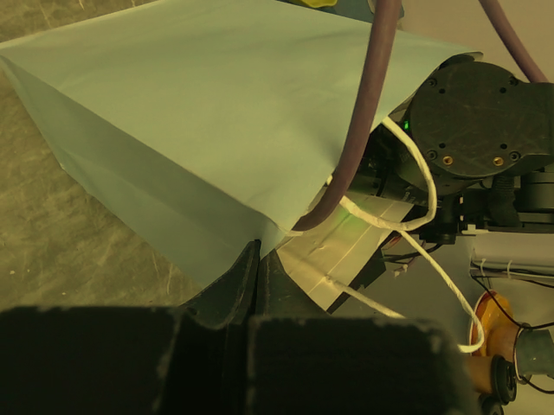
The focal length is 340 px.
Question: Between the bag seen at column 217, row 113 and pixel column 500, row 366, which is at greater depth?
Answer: Pixel column 500, row 366.

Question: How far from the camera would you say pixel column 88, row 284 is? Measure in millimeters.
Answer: Approx. 323 mm.

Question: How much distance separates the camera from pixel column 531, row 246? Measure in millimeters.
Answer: Approx. 738 mm.

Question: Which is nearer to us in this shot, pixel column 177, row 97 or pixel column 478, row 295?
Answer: Pixel column 177, row 97.

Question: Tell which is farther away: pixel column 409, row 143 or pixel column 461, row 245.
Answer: Pixel column 461, row 245.

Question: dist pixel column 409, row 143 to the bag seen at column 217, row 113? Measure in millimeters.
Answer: Approx. 94 mm.

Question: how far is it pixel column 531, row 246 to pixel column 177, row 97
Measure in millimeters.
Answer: Approx. 840 mm.

